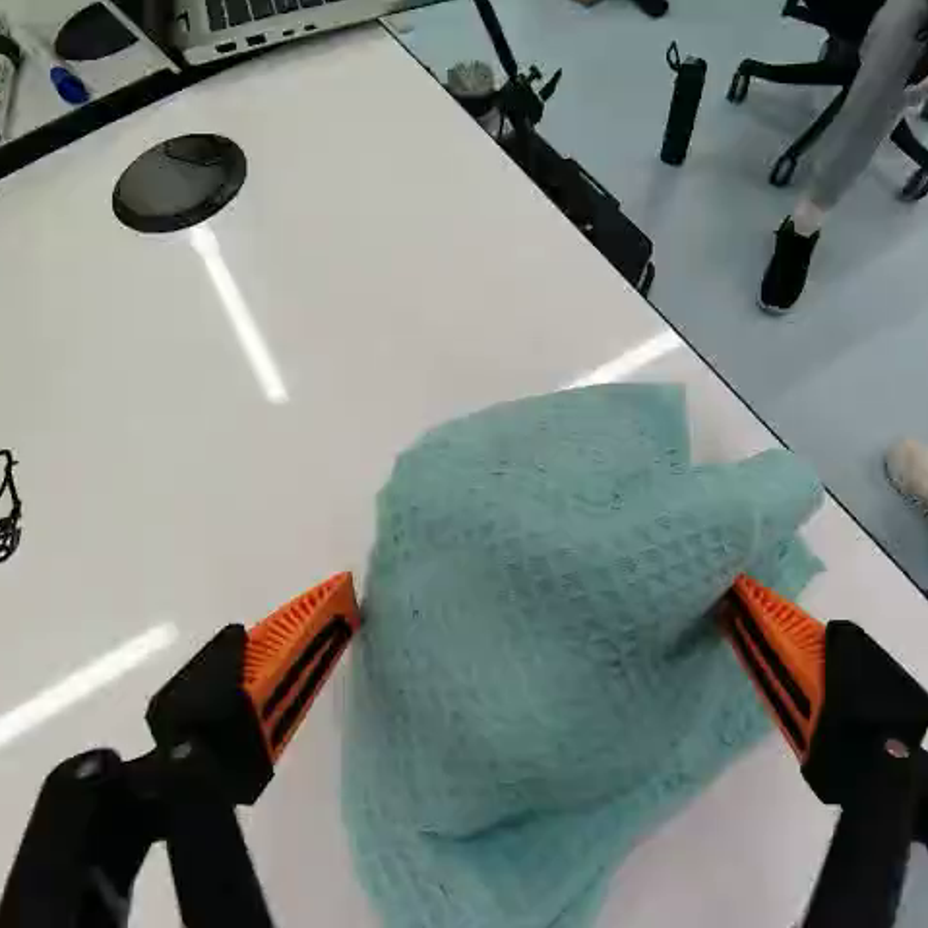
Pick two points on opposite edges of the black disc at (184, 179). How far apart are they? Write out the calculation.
Physical size ≈ 9.1 cm
Endpoints: (121, 222), (237, 144)
Size in the image = √((237 - 121)² + (222 - 144)²) = 140 px
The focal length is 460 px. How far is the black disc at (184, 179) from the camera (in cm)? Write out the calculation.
Depth = focal length · physical size / size in the image = 460 · 9.1 / 140 = 29.9 cm
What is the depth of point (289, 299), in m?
0.268
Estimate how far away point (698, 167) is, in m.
1.364
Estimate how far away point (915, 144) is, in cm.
128.0
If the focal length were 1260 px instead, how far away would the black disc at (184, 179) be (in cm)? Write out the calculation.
Depth = focal length · physical size / size in the image = 1260 · 9.1 / 140 = 81.9 cm
